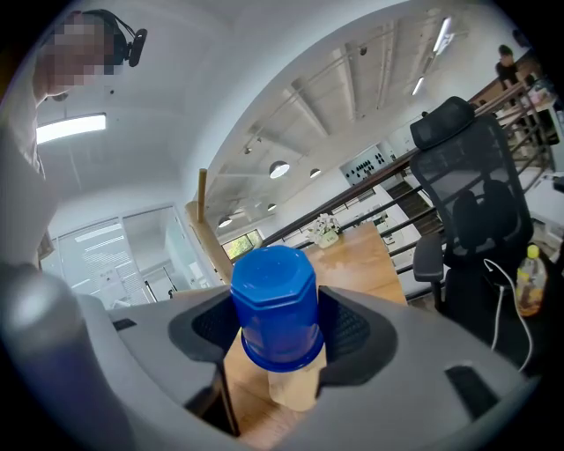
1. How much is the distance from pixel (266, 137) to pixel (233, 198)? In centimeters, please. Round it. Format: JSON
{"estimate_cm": 312}
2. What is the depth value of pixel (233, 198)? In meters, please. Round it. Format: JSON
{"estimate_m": 5.83}
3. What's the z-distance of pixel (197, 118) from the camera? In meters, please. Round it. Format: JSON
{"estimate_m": 1.51}
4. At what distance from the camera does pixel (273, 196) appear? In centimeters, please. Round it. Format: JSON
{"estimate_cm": 776}
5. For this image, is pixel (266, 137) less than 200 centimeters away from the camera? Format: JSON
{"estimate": false}
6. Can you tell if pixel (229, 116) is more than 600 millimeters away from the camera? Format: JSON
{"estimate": true}
